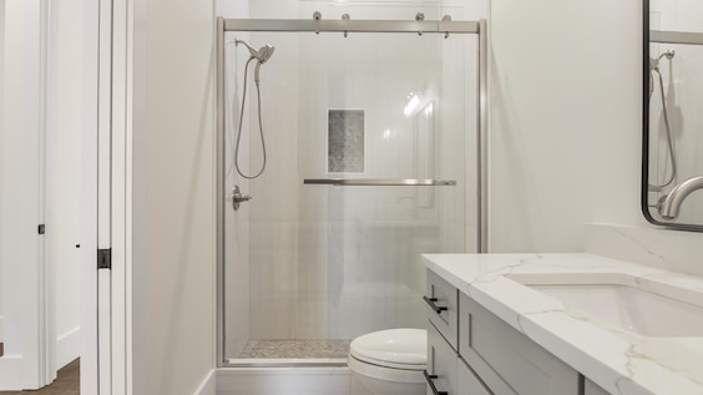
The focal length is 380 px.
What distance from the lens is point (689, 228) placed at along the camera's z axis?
100 centimetres

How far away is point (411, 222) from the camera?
7.64 feet

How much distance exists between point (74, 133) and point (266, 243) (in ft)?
4.96

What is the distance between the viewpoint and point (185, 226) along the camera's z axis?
1620 millimetres

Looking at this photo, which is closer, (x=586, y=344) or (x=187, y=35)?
(x=586, y=344)

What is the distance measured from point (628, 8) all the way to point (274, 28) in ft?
5.41

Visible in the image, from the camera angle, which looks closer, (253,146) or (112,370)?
(112,370)

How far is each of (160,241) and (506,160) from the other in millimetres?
1665

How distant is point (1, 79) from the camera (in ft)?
9.11

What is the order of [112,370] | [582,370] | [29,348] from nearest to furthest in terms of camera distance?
[582,370], [112,370], [29,348]

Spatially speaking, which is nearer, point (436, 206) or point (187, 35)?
point (187, 35)

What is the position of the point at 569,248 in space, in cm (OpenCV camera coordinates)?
(85, 20, 151)

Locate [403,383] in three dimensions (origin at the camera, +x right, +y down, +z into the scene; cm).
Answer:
(20, 72, 149)

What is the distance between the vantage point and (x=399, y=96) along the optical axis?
7.59 ft

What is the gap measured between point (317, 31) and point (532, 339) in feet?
6.79

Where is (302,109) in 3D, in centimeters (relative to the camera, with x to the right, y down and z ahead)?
(-30, -54, 236)

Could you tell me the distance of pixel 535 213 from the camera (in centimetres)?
172

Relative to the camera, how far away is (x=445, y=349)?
111 cm

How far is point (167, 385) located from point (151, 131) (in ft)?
3.07

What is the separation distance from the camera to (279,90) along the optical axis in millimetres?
2354

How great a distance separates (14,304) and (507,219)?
2690 mm

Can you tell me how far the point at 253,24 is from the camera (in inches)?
85.3

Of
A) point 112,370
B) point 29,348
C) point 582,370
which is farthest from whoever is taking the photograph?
point 29,348
